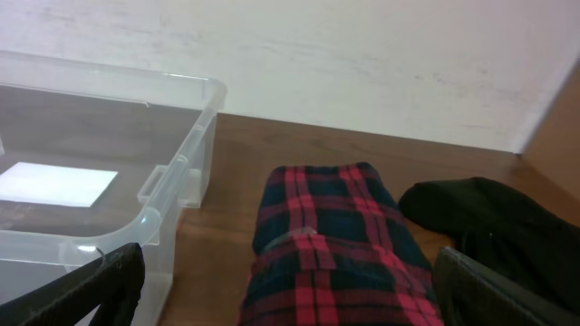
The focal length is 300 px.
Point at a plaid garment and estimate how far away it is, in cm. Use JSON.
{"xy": [341, 267], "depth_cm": 22.9}
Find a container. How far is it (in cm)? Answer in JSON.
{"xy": [95, 117], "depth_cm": 35.8}
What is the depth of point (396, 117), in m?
0.620
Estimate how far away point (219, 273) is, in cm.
28.1
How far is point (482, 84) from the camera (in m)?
0.593
